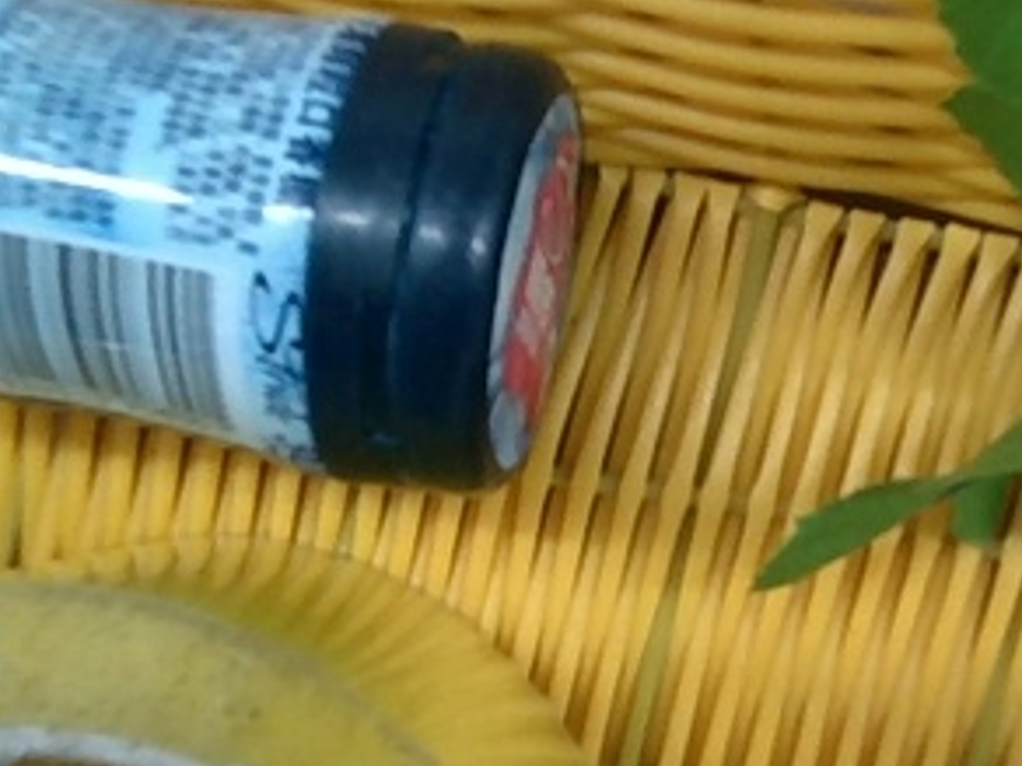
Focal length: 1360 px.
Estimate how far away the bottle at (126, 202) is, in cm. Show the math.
Real size ≈ 4.1 cm
Opposite edges: (92, 407), (160, 4)
Apparent size = √((160 − 92)² + (407 − 4)²) = 409 px
Distance = focal length × real size / apparent size = 1360 × 4.1 / 409 = 13.6 cm
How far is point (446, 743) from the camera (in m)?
0.152
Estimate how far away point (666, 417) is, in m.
0.176
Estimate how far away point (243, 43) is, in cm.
13.1
